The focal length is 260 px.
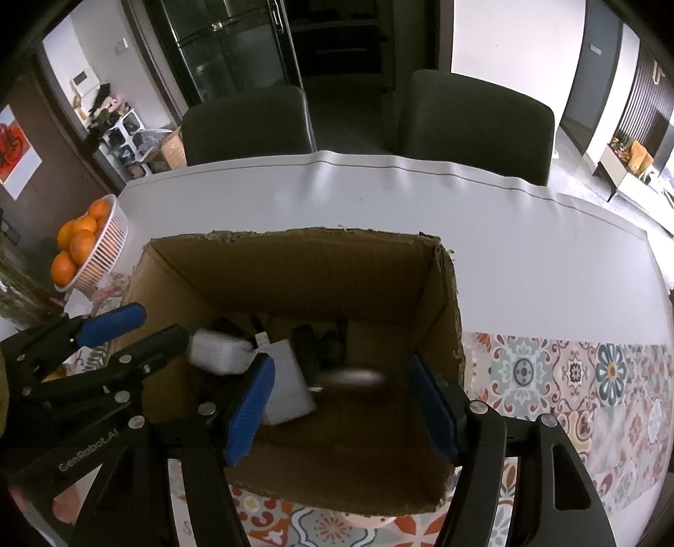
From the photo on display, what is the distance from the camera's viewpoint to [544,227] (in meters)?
0.31

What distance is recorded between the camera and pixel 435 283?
0.507 feet

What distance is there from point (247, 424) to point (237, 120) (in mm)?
585

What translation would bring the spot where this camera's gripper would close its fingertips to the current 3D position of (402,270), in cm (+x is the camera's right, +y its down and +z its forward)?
(4.0, -4.9, 4.3)

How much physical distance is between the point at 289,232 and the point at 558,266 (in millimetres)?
371

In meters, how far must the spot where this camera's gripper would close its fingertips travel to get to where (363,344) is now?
0.13

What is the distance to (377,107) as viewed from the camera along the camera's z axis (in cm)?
176.1

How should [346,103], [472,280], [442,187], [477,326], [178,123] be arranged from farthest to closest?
[346,103] → [178,123] → [442,187] → [472,280] → [477,326]

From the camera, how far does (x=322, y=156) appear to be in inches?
16.38

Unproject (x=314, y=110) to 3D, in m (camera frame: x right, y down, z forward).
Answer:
(-0.232, -1.554, 1.846)

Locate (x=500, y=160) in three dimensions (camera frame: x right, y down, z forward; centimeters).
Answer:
(36.8, -29.9, 46.1)

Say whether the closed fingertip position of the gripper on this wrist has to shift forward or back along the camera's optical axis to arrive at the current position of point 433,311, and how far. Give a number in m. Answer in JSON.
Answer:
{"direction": "forward", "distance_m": 0.032}

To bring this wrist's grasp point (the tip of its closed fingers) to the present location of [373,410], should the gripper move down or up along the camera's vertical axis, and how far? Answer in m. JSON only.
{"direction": "down", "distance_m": 0.081}

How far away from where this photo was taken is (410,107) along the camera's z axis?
0.47 meters

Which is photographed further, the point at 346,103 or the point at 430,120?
the point at 346,103

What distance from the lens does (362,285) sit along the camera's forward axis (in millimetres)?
199

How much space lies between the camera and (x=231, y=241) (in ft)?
0.55

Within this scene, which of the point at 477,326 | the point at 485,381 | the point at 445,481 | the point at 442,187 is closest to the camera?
the point at 445,481

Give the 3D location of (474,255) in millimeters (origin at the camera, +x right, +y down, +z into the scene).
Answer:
(174, -45, 304)

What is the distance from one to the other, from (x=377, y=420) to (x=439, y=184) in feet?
1.13

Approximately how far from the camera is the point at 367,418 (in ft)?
0.75

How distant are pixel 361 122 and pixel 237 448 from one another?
2076 millimetres

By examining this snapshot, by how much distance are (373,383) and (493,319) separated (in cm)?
15.9

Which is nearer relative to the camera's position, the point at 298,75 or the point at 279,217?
the point at 279,217

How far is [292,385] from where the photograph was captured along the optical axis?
21.9cm

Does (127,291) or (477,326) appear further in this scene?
(477,326)

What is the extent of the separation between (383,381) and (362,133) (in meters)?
1.80
